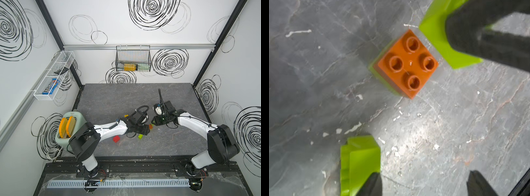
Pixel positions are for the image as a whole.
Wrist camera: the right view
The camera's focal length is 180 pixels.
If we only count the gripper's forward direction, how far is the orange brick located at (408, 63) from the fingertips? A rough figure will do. 2 in
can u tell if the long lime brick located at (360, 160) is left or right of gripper left
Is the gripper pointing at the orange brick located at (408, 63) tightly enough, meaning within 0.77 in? nope
